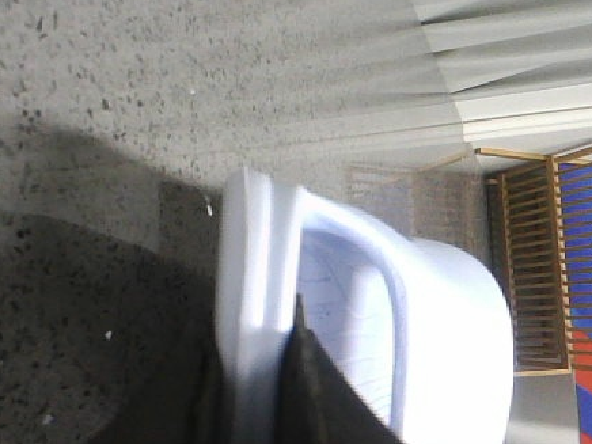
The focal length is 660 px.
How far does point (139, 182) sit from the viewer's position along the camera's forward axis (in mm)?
187

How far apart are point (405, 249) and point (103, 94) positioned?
8.8 centimetres

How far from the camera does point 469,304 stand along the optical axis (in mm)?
199

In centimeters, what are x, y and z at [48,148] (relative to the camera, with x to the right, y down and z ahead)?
(-5.7, -1.7, 15.1)

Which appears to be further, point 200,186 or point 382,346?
point 200,186

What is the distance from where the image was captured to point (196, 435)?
0.08m

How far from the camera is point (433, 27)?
0.78 meters

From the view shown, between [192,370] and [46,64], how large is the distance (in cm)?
8.9

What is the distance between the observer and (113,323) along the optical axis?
17.0 centimetres

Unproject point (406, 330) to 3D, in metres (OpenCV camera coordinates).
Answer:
(0.027, 0.026, 0.165)

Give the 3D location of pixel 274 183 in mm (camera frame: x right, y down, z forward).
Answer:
(-4, -7, 128)

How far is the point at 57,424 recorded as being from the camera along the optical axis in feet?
0.48

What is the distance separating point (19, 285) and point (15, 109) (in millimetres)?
38

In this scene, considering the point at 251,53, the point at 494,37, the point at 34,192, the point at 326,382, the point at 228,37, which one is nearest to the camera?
the point at 326,382

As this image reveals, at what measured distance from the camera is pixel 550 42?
84.9cm

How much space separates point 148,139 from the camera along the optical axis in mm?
193

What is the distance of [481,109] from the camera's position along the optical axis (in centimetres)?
108.5

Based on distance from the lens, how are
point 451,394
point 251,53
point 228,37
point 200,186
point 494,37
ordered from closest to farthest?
point 451,394, point 200,186, point 228,37, point 251,53, point 494,37

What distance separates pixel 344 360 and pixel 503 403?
0.184 feet

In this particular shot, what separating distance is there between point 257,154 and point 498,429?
13.7cm

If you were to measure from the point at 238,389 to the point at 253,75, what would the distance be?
18.5cm

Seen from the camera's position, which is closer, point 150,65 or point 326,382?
point 326,382
